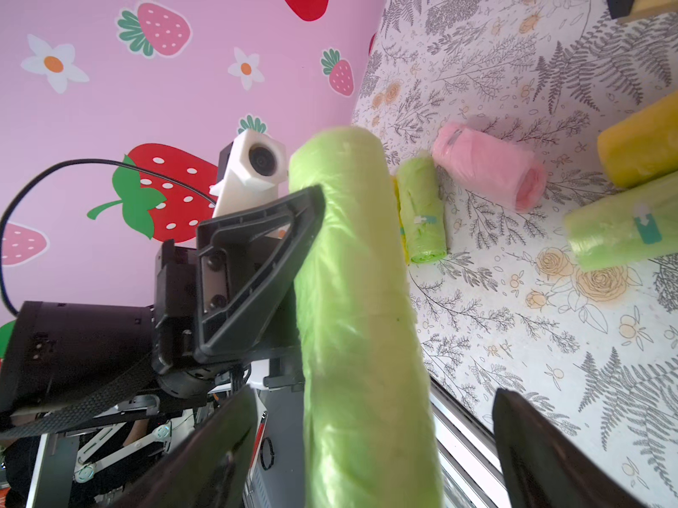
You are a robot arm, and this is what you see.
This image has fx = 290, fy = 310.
Find the gripper displacement, left-right and up-down in the camera view, that aligns it with the green roll @ (652, 231). (Unit: millimeters) -> right 201 / up 6
which direction should the robot hand go, and how much, to face the pink roll @ (488, 164) straight on
(Unit: millimeters) -> right 118 / up 29
What's the approach-axis offset to the green roll @ (652, 231) from the fingertips (millimeters)? -> 128
